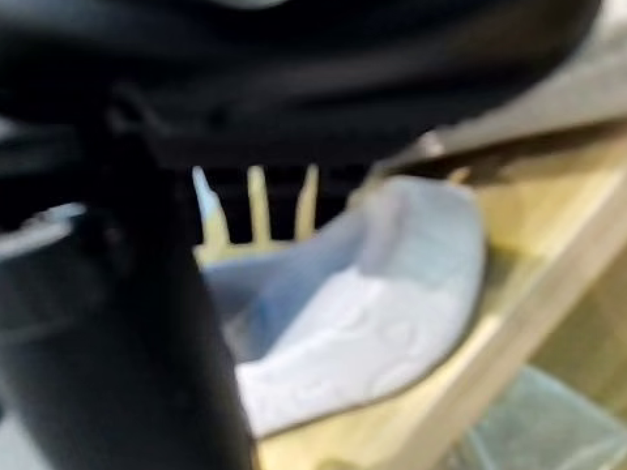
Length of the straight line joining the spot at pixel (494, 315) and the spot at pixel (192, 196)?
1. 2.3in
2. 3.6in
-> 2
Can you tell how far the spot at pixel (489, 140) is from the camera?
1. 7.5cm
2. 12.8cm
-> 2
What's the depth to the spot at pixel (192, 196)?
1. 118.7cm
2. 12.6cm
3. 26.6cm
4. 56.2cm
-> 2
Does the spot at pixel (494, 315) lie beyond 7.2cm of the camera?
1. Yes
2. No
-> 1
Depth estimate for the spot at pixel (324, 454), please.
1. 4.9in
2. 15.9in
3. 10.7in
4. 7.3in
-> 1
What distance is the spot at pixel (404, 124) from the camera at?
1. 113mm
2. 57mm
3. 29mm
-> 2
